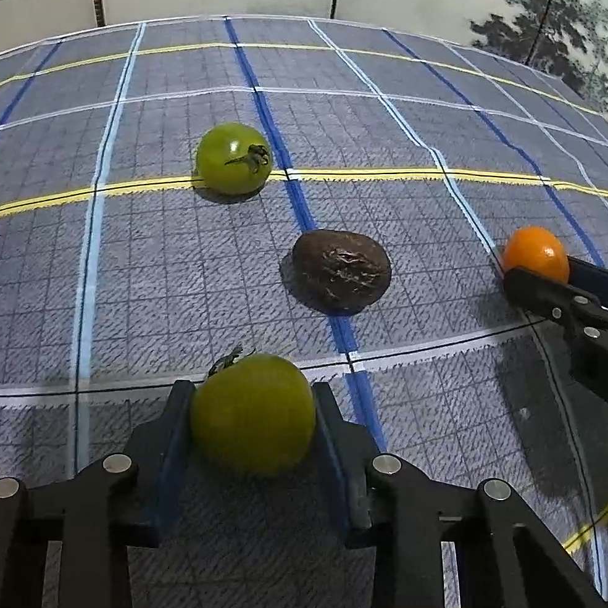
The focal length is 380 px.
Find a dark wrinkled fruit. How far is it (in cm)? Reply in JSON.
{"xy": [341, 271], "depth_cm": 12.9}
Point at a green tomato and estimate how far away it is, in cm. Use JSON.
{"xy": [253, 413], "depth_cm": 9.5}
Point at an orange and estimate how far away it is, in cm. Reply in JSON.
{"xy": [536, 253], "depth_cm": 14.3}
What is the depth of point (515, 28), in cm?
54.7
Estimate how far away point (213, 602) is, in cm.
9.0
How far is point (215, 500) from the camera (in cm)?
11.0
